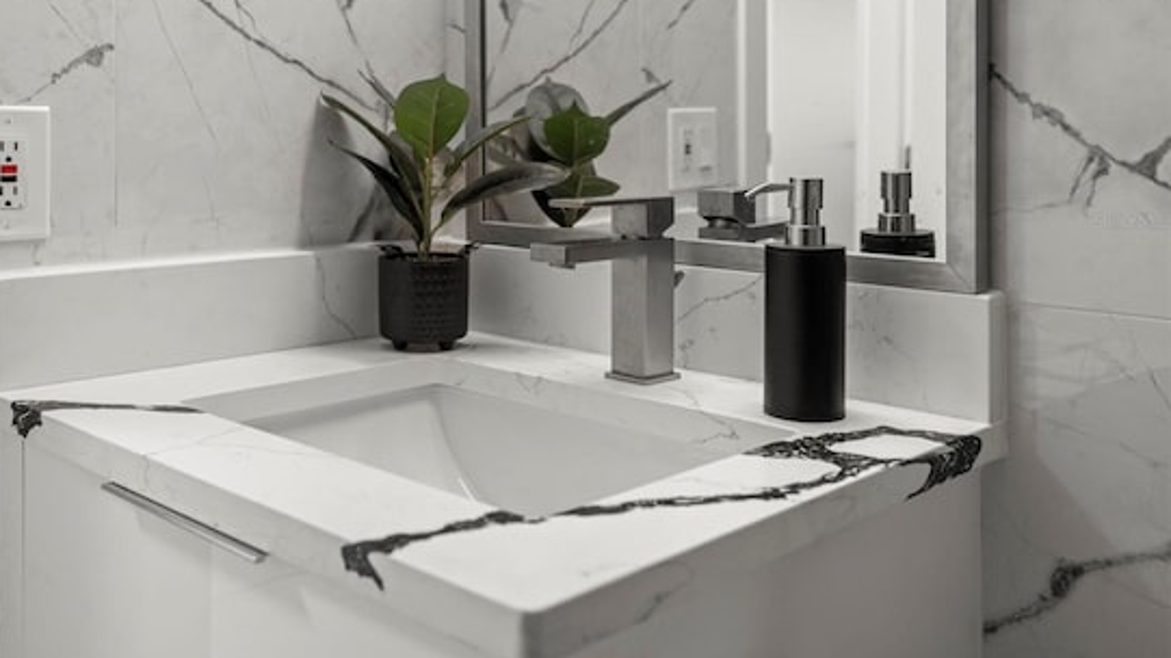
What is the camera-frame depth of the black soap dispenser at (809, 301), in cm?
101.0
